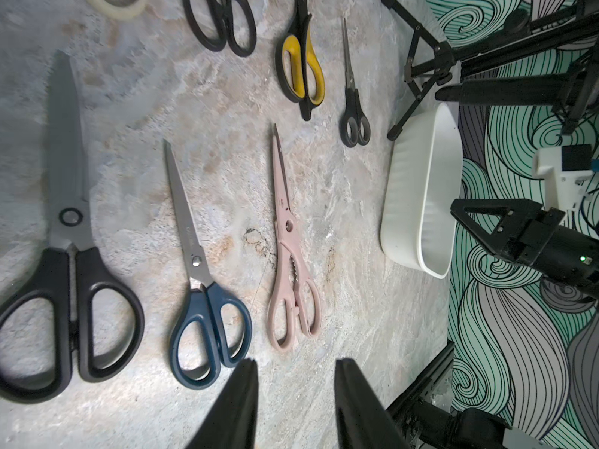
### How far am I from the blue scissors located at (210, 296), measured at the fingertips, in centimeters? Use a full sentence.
The blue scissors located at (210, 296) lies roughly 11.7 cm from the fingertips.

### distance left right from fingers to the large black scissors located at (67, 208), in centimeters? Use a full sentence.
Taken left-right from the claw, the large black scissors located at (67, 208) is located 12.4 cm to the left.

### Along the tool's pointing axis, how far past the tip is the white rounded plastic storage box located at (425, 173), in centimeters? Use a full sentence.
The forward offset of the white rounded plastic storage box located at (425, 173) from the gripper's fingertips along the gripper's axis is 27.9 cm.

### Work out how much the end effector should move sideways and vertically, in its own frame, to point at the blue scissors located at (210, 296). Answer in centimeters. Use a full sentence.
It's 6.6 cm to the left and 4.2 cm down in the gripper's frame.

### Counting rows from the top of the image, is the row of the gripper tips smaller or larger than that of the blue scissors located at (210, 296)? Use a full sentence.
The row number is larger for the gripper tips.

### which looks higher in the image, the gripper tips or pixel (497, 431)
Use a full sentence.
The gripper tips are higher in the image.

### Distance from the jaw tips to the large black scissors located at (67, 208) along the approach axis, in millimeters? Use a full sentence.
Counting only the direction the gripper points, the large black scissors located at (67, 208) is ahead of the jaw tips by 64 mm.

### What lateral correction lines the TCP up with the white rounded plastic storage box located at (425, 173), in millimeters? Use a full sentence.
The arm's lateral step to align the jaws with the white rounded plastic storage box located at (425, 173) is 178 mm to the right.

